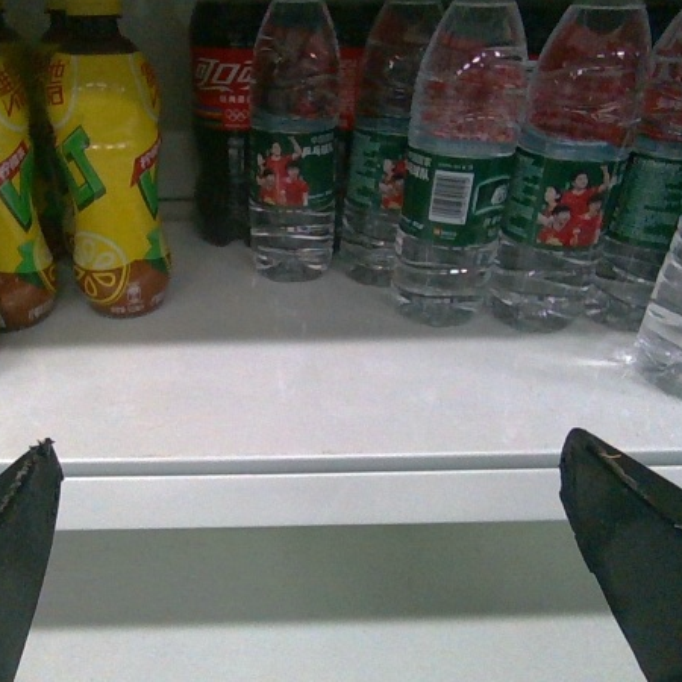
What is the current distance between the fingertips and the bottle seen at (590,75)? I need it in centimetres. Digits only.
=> 32.9
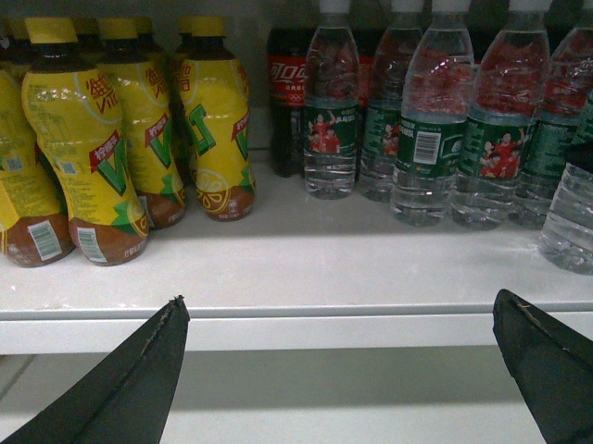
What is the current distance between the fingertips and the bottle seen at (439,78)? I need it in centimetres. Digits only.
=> 31.0
